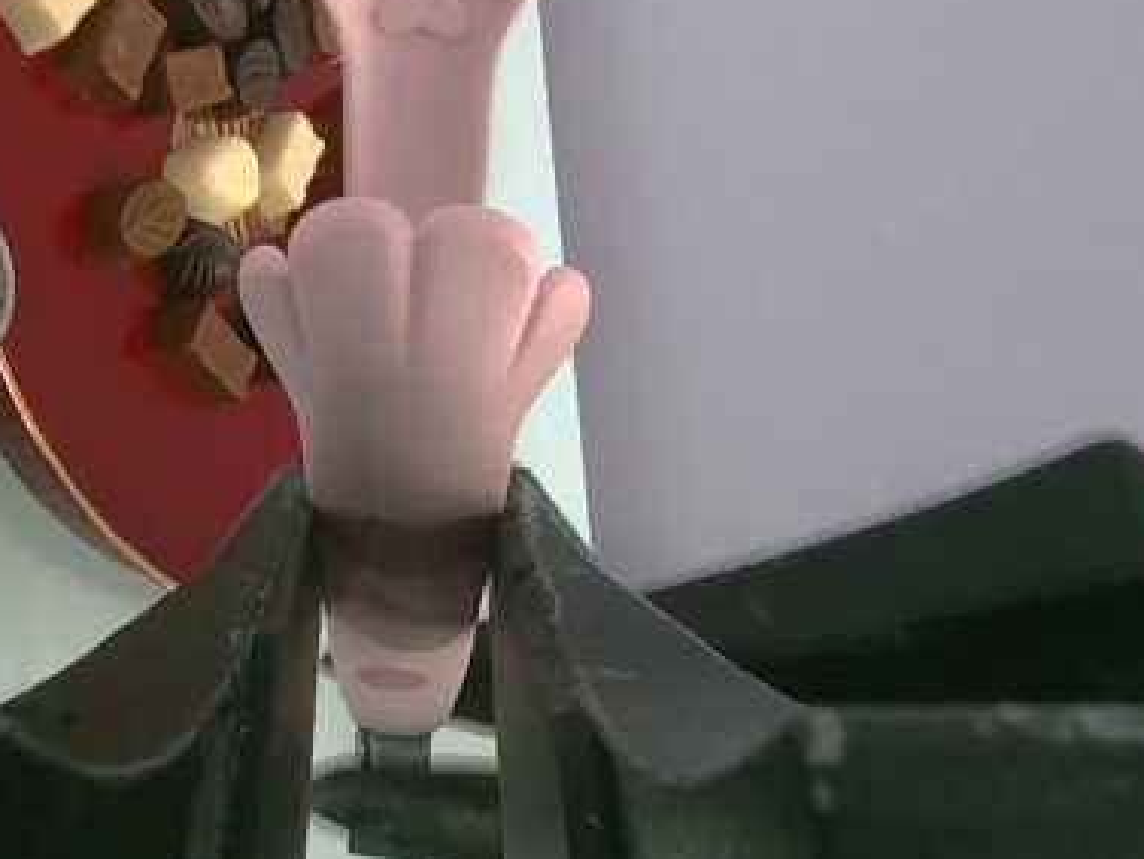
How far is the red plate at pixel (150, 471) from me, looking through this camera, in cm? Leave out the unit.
36.9
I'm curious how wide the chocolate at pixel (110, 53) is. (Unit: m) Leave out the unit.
0.022
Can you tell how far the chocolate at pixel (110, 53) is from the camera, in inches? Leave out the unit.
13.5
